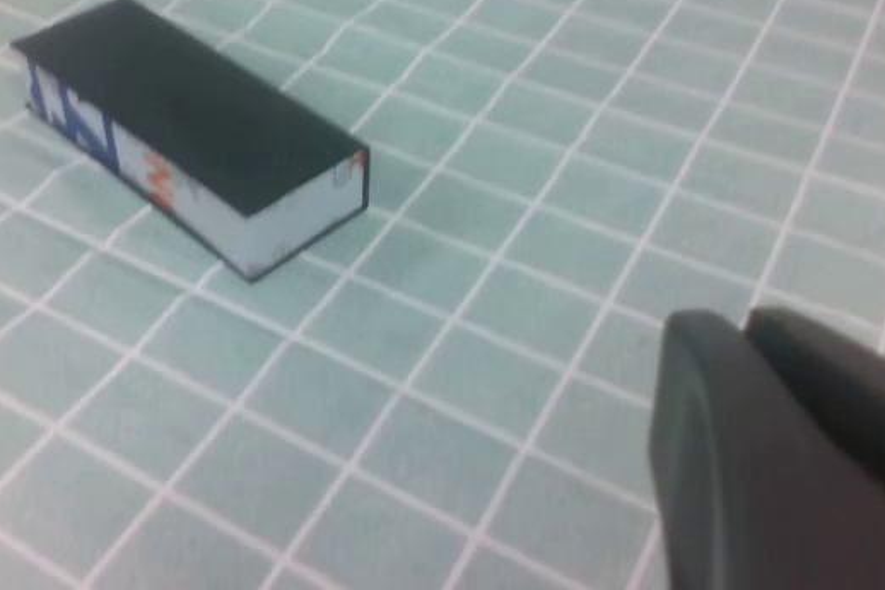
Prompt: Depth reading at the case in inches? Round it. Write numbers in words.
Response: Eighteen inches.

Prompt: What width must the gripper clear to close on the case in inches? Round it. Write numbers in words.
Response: Three inches.

